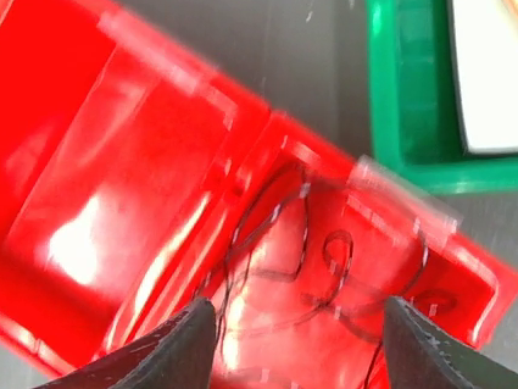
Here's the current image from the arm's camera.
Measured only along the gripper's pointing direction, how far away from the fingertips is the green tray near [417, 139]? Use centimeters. 12.7 cm
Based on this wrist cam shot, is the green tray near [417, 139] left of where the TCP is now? no
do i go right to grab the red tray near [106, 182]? no
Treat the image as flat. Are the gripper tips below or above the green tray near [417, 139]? below
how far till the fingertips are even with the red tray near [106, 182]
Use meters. 0.119 m
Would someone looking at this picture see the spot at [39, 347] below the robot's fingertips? yes
